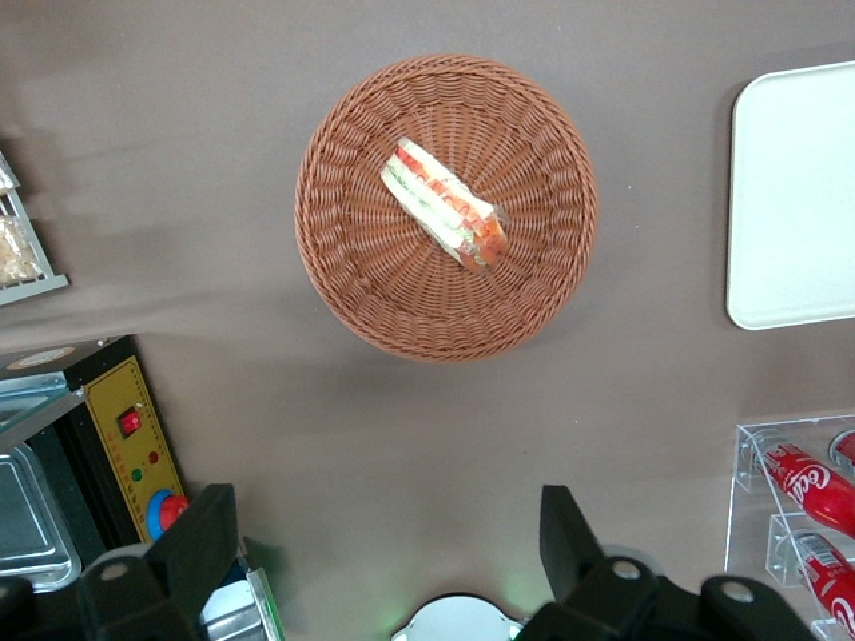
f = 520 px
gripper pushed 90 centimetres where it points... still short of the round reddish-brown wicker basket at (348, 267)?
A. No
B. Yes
A.
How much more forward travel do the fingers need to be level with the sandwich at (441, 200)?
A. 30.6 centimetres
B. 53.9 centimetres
A.
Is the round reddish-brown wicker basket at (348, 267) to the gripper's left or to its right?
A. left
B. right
A.
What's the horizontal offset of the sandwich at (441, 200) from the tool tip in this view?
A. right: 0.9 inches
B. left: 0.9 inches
A.
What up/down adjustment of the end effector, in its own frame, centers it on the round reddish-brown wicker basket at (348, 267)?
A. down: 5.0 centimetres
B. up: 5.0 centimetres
B.
